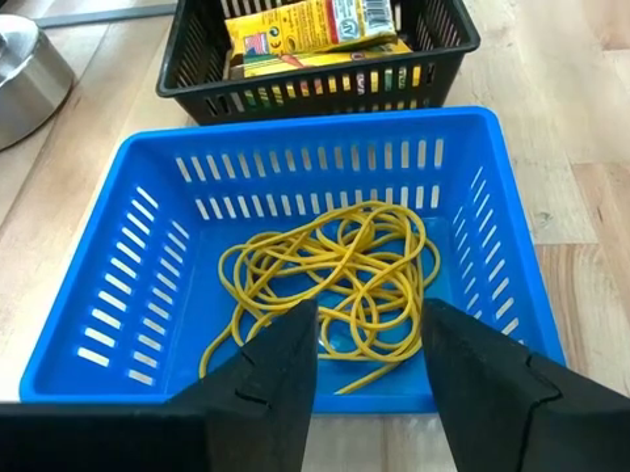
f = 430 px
Give me the direct distance from the spot at pixel column 509, row 192 to the spot at pixel column 442, row 51.
A) 90 mm
B) 42 mm
A
What's the spatial distance between the spot at pixel column 21, row 87 and the spot at pixel column 596, row 285?
A) 346 mm
B) 643 mm
C) 100 mm
D) 186 mm
A
Give me the difference in range between the spot at pixel column 297, row 274 and the spot at pixel column 509, row 192, the first being farther.
A) 34 mm
B) 57 mm
B
At what distance from the camera does the spot at pixel column 596, row 285 appear?
A) 123 mm
B) 87 mm
C) 62 mm
D) 174 mm
D
Estimate the extra distance from the camera to the spot at pixel column 21, row 87 compared with the spot at pixel column 442, row 51.
A) 151 mm
B) 266 mm
C) 86 mm
C
